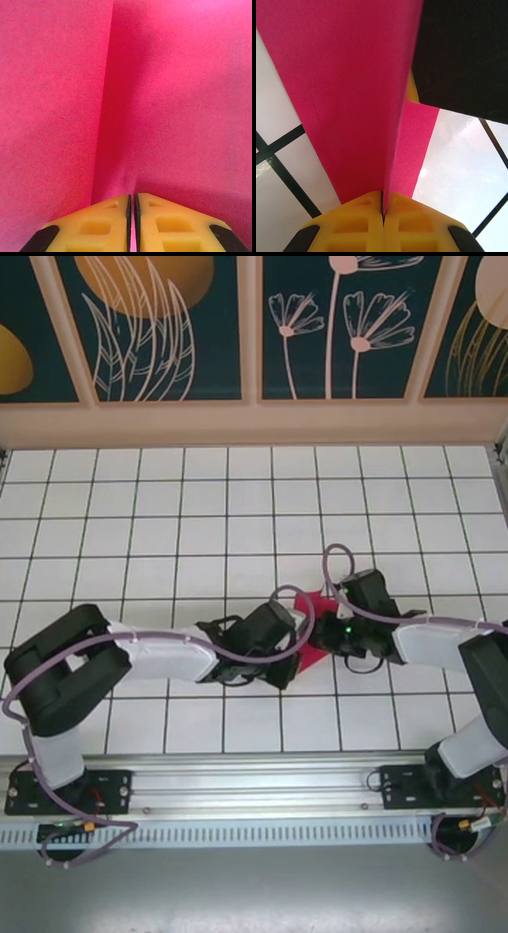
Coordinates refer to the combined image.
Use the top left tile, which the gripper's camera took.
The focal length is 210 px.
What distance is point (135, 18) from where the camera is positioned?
80mm

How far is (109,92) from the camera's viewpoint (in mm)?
90

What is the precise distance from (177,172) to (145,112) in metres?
0.027

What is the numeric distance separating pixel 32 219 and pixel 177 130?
0.190ft

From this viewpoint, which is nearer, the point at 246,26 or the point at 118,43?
the point at 246,26

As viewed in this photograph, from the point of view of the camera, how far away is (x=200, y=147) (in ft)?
0.245

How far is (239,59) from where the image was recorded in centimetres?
6.6

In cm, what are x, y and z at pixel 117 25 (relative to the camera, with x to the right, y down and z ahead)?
(-0.3, -4.1, 8.4)

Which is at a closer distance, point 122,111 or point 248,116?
point 248,116

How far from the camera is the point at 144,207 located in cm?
7.5

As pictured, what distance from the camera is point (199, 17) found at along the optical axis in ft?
0.229

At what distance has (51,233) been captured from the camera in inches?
2.37

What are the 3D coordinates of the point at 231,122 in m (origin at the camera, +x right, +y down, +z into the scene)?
(0.035, -0.001, 0.069)

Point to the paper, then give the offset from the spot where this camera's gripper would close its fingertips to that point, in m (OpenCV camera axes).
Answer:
(182, 105), offset (0.017, -0.043, -0.016)

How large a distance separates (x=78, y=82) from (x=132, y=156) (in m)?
0.038

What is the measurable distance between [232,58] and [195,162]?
0.038 meters

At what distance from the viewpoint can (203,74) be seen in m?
0.072
